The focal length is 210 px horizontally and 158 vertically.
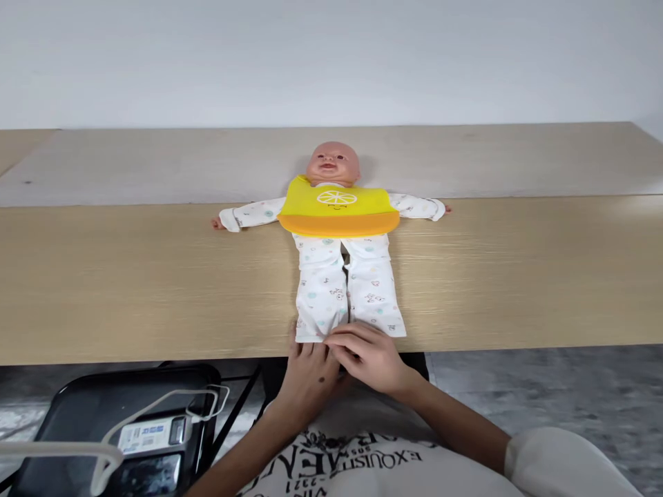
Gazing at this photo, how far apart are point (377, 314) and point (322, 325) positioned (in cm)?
8.4

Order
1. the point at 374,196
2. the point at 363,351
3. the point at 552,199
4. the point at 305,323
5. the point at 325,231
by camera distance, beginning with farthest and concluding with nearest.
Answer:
the point at 552,199 > the point at 374,196 > the point at 325,231 > the point at 305,323 > the point at 363,351

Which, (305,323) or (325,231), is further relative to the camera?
(325,231)

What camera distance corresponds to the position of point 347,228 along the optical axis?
361mm

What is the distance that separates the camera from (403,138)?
0.62 m

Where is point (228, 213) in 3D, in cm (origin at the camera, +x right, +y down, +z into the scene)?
(-20.8, -9.5, 44.8)

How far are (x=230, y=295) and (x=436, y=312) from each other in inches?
14.30

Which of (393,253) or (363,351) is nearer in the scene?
(363,351)

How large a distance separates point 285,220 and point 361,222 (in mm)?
131

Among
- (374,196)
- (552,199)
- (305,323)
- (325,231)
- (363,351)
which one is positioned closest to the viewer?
(363,351)

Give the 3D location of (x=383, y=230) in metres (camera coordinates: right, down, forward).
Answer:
(0.093, -0.042, 0.373)

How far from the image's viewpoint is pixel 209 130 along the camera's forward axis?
0.72 metres

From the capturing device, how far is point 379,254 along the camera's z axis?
0.35 metres

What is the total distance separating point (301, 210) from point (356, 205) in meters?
0.10

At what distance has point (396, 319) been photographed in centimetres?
33.6

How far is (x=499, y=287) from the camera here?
0.38 meters

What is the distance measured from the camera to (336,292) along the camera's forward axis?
1.103 ft

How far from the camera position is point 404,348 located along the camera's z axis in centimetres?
33.1

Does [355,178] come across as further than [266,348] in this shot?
Yes

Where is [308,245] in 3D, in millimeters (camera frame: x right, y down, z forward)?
(-38, -7, 361)

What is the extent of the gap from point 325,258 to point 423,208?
25.7cm

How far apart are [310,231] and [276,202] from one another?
0.16m

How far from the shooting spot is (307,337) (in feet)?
1.02
